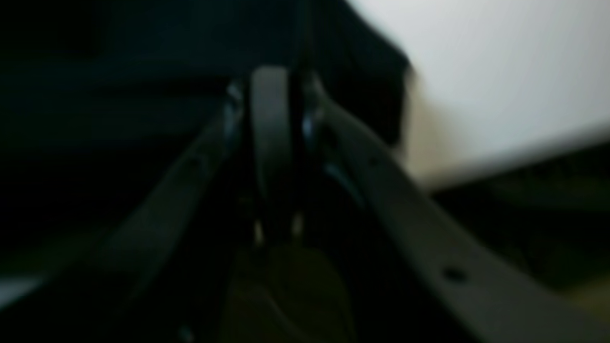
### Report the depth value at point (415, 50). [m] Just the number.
0.230

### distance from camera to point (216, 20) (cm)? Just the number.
18.6

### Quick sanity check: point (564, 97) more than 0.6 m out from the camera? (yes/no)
no

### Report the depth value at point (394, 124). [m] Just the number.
0.216

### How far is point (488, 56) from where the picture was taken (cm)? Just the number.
24.4

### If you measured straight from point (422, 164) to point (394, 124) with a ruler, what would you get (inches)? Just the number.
1.1

